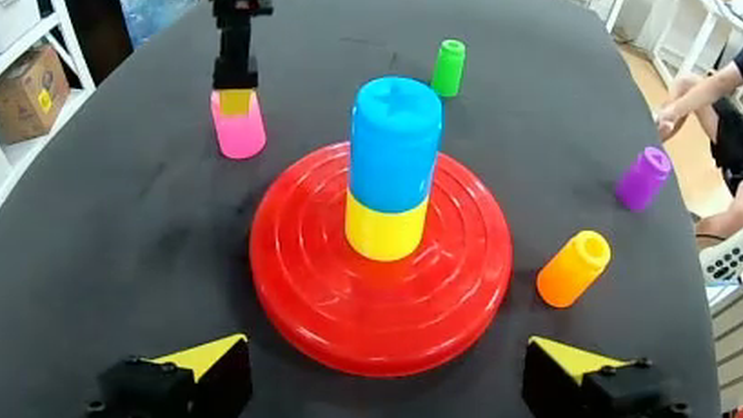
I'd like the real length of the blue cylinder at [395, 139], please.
0.07 m
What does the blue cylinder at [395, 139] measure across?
0.04 m
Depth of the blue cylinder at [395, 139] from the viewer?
0.16 m
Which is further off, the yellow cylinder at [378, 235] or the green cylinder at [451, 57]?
the green cylinder
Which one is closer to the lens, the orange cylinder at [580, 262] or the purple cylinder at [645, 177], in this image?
the orange cylinder
